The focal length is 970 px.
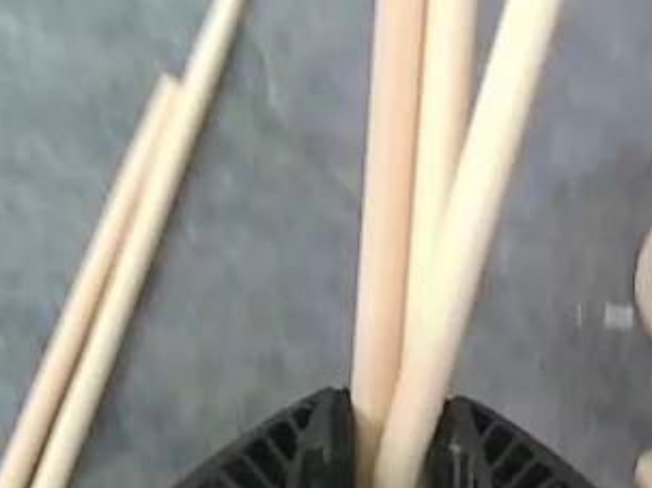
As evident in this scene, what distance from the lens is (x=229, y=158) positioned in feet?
0.75

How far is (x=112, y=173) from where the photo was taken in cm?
22.8

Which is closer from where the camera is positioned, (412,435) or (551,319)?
(412,435)

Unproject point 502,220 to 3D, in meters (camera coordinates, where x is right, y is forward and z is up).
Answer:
(0.040, 0.221, 0.006)

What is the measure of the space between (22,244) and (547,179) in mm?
118

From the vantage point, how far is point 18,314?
0.730ft

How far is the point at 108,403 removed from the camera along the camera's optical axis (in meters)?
0.22

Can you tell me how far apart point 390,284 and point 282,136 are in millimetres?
116

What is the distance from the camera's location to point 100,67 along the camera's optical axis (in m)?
0.23

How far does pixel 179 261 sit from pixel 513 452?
0.13 m

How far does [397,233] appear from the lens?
0.12m

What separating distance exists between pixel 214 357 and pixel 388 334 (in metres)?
0.11

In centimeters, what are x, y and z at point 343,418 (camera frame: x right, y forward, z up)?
(0.2, 11.9, -2.1)

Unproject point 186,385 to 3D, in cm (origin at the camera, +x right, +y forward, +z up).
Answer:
(-3.0, 21.7, -3.1)

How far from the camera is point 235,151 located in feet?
0.75

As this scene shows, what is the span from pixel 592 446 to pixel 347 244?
7.2cm

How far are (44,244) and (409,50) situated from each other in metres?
0.14

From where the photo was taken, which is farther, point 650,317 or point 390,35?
point 650,317

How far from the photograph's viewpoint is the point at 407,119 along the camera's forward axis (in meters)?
0.11

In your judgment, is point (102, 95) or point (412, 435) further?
point (102, 95)

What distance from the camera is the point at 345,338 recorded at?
218mm
